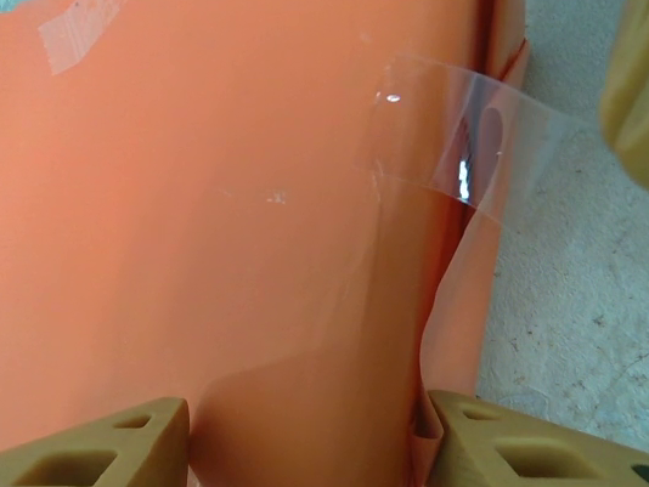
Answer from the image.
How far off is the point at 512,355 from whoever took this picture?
13.1 centimetres
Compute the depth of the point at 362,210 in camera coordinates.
7.8 centimetres
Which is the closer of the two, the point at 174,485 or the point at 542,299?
the point at 174,485
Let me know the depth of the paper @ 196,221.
9.7 centimetres
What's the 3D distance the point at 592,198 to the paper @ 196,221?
10.0 centimetres
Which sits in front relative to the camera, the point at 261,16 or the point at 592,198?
the point at 261,16
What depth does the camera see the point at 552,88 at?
13.3 centimetres
